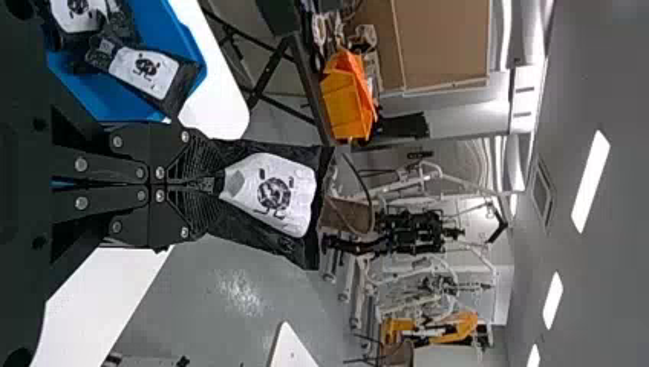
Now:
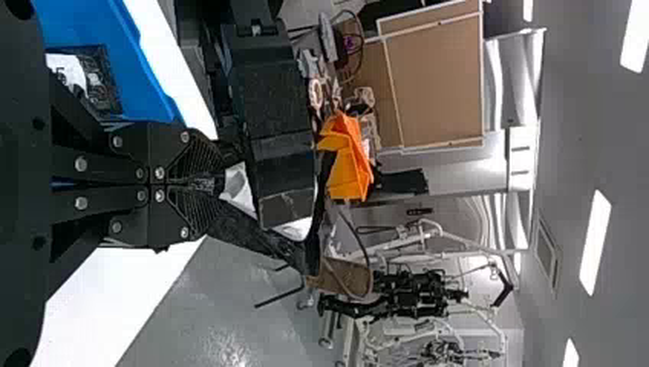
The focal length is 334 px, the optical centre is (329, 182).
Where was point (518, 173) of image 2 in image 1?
[520, 115]
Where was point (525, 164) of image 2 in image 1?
[528, 105]
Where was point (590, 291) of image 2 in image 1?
[580, 229]
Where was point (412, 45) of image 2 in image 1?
out of view
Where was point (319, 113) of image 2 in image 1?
[322, 51]
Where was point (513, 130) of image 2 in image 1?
[519, 70]
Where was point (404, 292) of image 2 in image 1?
[404, 231]
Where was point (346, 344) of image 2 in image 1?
[348, 279]
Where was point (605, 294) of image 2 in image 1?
[595, 232]
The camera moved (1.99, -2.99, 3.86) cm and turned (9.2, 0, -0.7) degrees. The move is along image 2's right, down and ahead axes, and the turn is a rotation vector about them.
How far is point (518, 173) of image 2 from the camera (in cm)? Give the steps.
Match in image 1: (520, 115)
Lens distortion: small
Corrected for the turn = (520, 115) rotated by (-9.2, 0, 0.7) degrees = (517, 172)
Shift in x = 517 − 518 = -1 px, too small to triangulate
Depth by eye ≈ 435.8 cm
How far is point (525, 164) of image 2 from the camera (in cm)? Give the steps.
Match in image 1: (528, 105)
Lens distortion: small
Corrected for the turn = (528, 105) rotated by (-9.2, 0, 0.7) degrees = (524, 162)
Shift in y = 162 − 164 = -2 px, too small to triangulate
Depth by eye ≈ 427.2 cm
